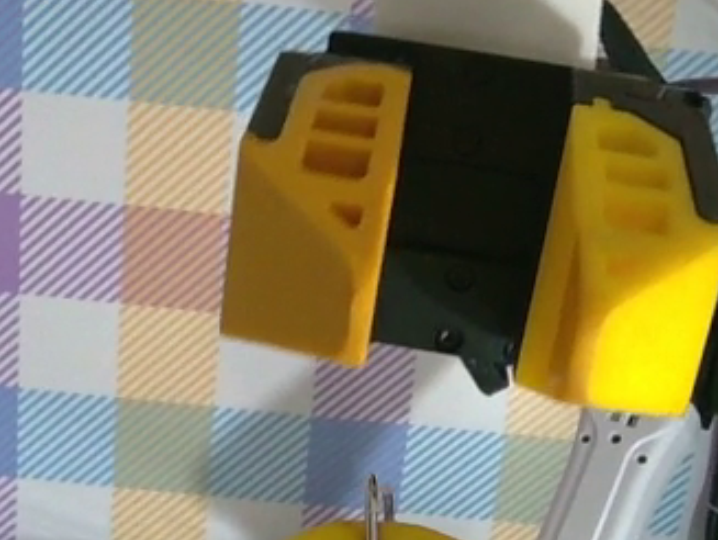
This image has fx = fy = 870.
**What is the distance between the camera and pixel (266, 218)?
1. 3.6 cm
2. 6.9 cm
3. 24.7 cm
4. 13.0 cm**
4.

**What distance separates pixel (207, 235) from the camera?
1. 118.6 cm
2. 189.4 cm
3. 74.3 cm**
3.

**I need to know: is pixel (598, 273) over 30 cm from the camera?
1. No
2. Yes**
1.

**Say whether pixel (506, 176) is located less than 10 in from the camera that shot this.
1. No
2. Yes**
2.

